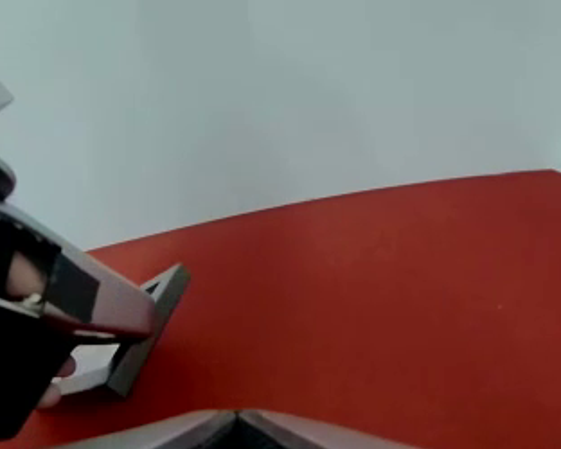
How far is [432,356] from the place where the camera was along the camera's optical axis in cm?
16.0

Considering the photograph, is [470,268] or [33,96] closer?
[470,268]

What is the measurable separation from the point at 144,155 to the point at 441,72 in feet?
1.931

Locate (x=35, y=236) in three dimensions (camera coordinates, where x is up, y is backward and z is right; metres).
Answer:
(0.000, -0.074, -0.086)

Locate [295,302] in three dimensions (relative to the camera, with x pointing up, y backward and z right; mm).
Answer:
(-71, -243, 15)

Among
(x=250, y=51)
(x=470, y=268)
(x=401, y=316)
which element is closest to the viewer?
(x=401, y=316)

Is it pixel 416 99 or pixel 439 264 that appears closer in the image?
pixel 439 264

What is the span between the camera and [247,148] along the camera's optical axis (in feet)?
1.690

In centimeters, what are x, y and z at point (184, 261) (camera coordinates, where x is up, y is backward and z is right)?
(-5.3, -38.6, -14.3)

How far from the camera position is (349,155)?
1.688ft

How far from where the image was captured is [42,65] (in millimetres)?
449

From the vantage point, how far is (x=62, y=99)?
1.566 ft

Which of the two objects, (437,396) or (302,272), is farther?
(302,272)

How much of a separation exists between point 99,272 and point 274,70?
0.481 meters

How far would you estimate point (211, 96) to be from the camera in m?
0.487

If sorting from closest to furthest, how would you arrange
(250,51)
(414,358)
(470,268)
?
(414,358)
(470,268)
(250,51)

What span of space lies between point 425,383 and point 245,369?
4.75 inches

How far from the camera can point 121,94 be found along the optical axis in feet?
1.576

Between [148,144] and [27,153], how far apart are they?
1.166 ft

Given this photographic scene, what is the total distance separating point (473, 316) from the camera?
184 millimetres

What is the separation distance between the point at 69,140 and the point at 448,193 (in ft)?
2.512

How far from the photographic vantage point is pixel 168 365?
18.8 cm

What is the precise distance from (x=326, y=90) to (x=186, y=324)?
0.449m
